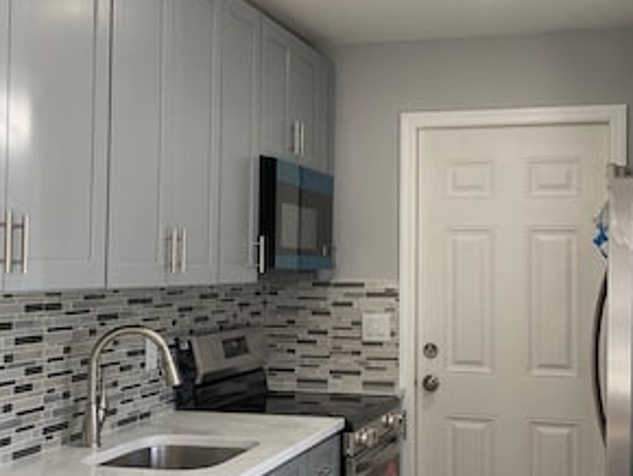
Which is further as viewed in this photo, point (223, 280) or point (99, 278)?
point (223, 280)

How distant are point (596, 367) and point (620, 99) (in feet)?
3.59

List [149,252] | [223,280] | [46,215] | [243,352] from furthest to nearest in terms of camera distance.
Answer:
1. [243,352]
2. [223,280]
3. [149,252]
4. [46,215]

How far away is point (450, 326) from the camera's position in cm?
434

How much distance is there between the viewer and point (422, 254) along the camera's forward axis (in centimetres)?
439

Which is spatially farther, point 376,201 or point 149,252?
point 376,201

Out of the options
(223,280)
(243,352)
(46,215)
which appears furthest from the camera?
(243,352)

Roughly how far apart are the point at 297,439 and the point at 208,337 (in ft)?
2.81

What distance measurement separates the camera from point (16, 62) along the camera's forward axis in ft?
6.97

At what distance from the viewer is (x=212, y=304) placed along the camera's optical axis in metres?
3.94

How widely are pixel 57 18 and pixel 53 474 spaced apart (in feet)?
3.62

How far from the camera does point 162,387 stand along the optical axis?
11.5ft

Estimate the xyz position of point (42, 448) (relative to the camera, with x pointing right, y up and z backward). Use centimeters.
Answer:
(-74, -57, -275)

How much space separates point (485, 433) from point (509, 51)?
162cm

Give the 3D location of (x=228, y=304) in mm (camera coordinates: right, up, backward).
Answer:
(-355, -268, -4067)

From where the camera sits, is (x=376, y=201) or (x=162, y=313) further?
(x=376, y=201)

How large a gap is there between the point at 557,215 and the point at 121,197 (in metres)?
2.23

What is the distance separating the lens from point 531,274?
4.23 m

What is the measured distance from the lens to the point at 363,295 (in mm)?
4373

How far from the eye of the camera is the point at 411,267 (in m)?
4.35

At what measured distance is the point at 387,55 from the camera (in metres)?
4.41

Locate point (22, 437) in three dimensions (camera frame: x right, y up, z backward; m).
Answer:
(-0.77, -0.52, -2.66)

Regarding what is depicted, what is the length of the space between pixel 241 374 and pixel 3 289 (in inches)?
79.0
